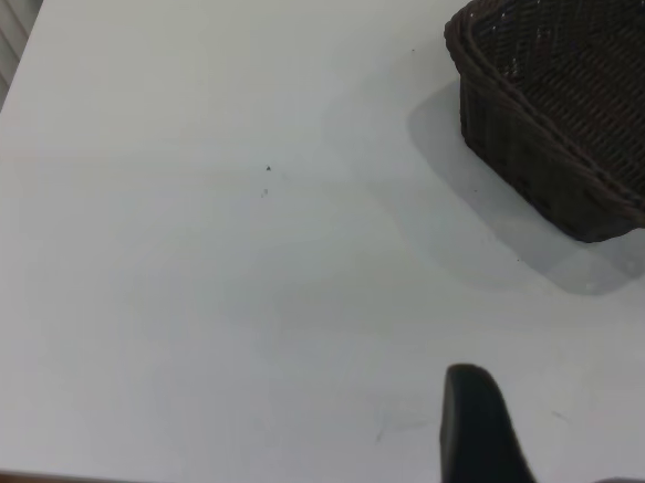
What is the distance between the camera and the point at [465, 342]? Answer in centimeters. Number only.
43.7

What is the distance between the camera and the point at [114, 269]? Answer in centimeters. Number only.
46.5

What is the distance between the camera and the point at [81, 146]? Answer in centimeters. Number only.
51.2

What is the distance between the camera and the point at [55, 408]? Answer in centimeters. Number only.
42.0

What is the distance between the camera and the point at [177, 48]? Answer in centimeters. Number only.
55.7

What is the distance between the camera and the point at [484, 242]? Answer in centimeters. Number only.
47.2

